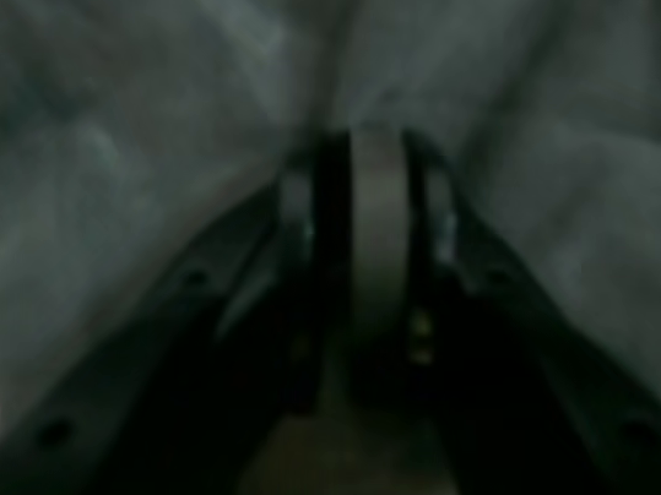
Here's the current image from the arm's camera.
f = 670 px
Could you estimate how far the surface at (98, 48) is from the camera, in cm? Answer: 12 centimetres.
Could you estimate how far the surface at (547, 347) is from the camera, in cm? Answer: 7 centimetres.
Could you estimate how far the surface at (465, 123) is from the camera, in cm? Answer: 11 centimetres.
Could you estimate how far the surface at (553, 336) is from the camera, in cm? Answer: 7 centimetres.
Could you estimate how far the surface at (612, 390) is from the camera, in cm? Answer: 7 centimetres.
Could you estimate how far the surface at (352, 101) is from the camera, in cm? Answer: 11 centimetres.
